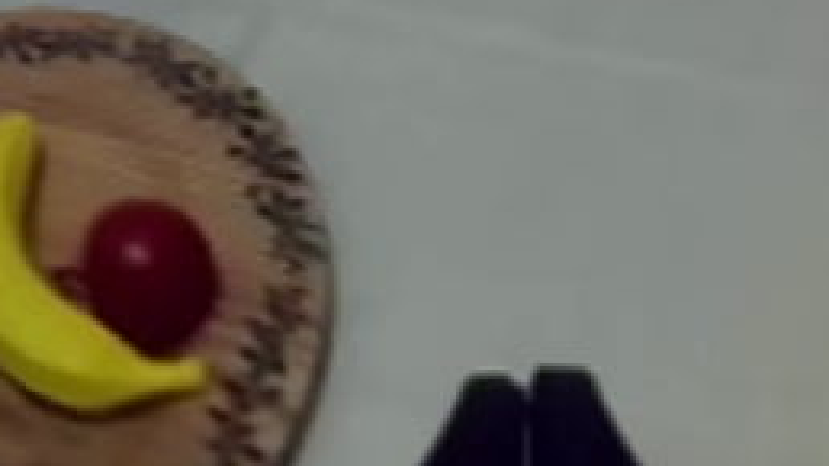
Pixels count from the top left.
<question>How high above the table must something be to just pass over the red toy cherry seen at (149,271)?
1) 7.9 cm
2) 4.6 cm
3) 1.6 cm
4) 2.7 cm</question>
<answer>2</answer>
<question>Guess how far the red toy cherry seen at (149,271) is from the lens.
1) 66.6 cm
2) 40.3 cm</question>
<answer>2</answer>
